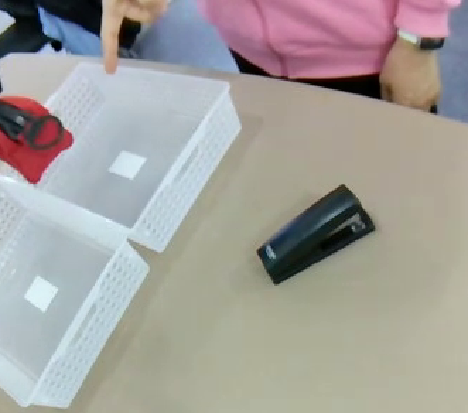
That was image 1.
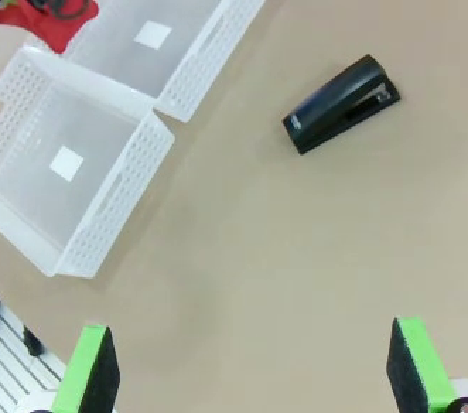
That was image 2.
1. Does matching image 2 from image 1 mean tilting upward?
no
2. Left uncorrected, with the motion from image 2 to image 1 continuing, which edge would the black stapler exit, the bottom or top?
bottom
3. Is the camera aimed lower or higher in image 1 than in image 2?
higher
